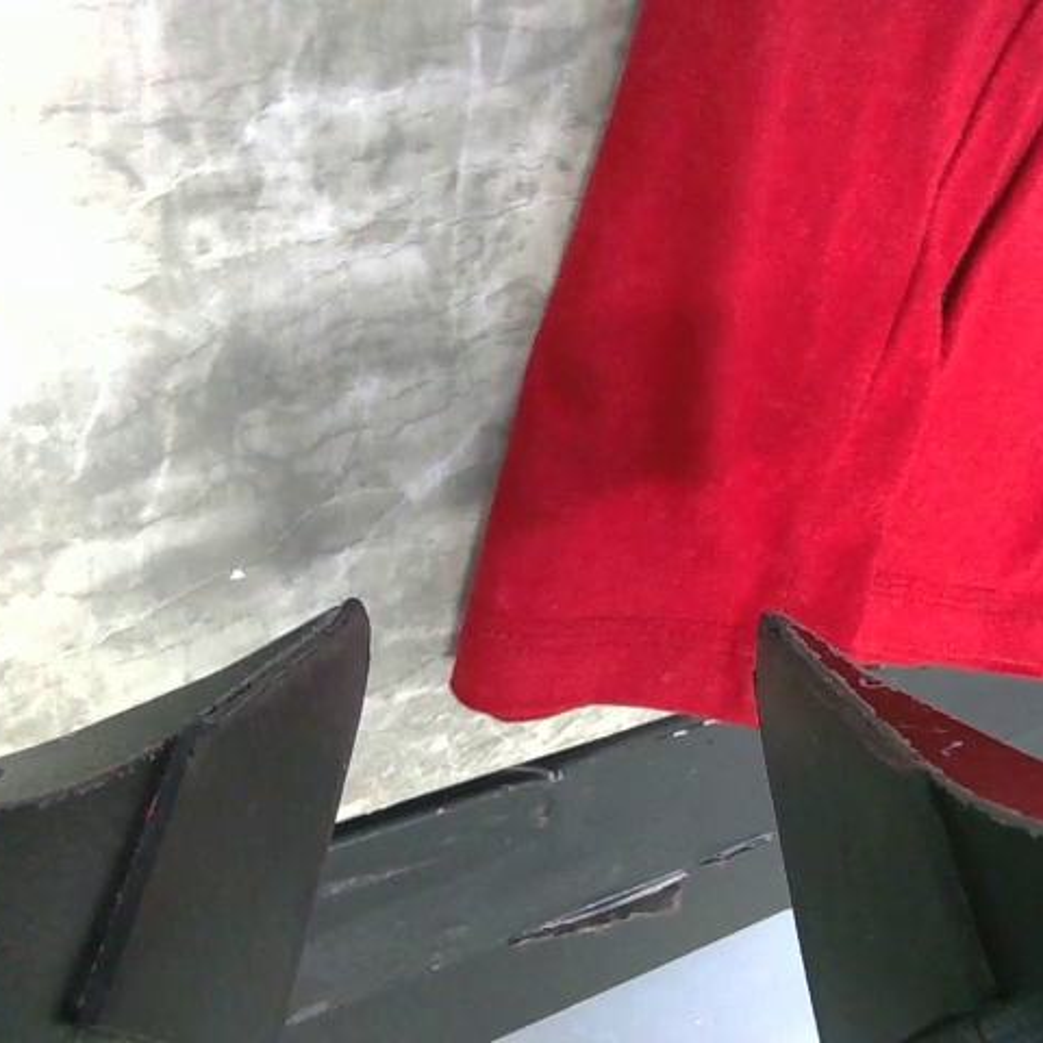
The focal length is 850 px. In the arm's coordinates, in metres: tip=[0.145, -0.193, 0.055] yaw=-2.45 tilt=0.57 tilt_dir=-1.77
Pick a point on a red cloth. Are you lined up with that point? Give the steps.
Red cloth: at (922, 277)
Where the gripper would land: (469, 507)
Gap right in the image: about 0.105 m
Gap up in the image: about 0.043 m
Image right, in the arm's axes = (cos(yaw), sin(yaw)) = (cos(-2.45), sin(-2.45)) = (-0.770, -0.638)
Image up, in the arm's axes = (-sin(yaw), cos(yaw)) = (0.638, -0.770)
Move = gap right * image right + gap up * image up = 0.105 * (-0.770, -0.638) + 0.043 * (0.638, -0.770) = (-0.053, -0.100) m
Goal = tip + move = (0.145, -0.193) + (-0.053, -0.100) = (0.092, -0.293) m
Distance to move = sqrt((-0.053)^2 + (-0.100)^2) = 0.113 m
Lined up (within 0.02 m)? 0.113 >= 0.02, so no
